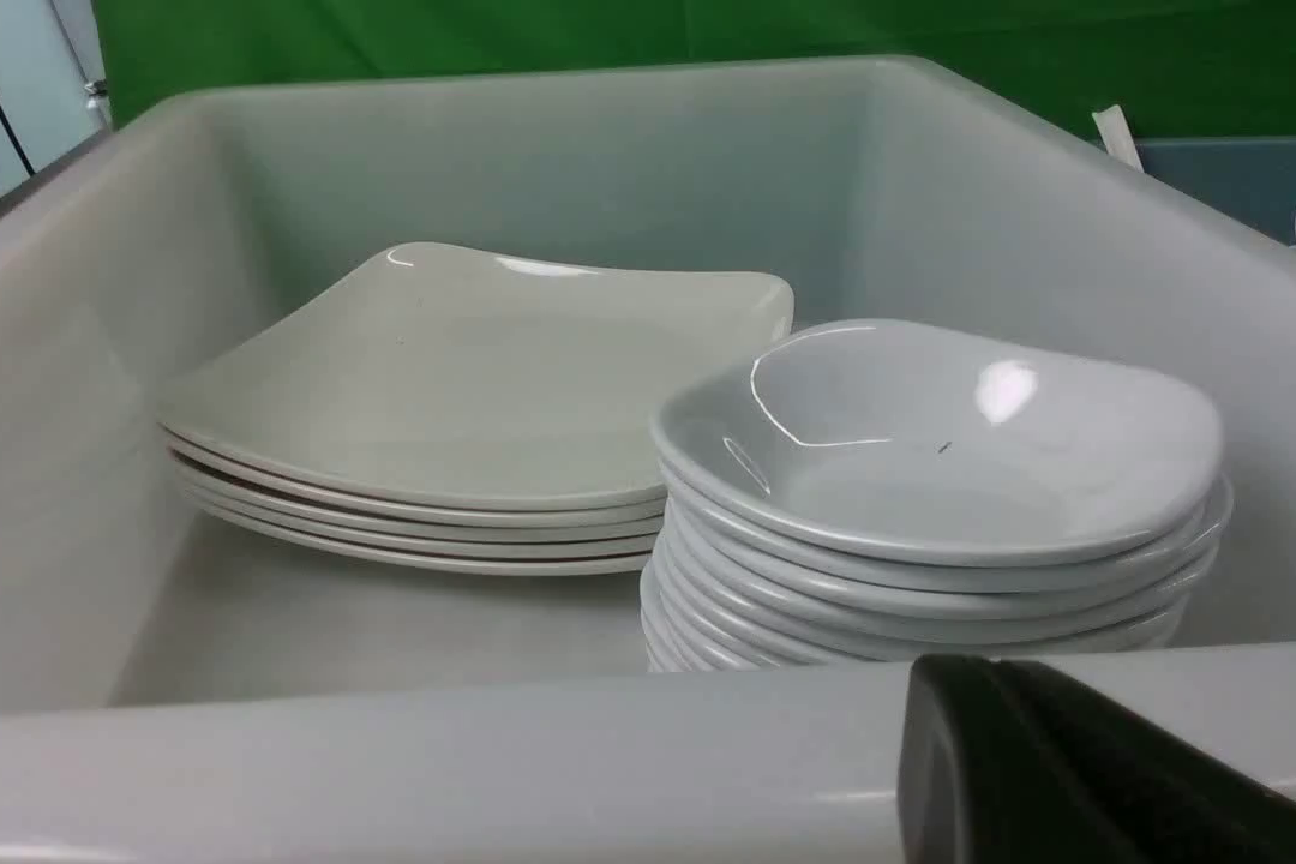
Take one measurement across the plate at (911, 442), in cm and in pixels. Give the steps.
True span ≈ 11.7 cm
Edge pixels: (669, 399), (1202, 496)
Span in pixels = √((1202 - 669)² + (496 - 399)²) = 542 px
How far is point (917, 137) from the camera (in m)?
0.528
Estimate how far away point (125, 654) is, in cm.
37.0
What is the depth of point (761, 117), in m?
0.579
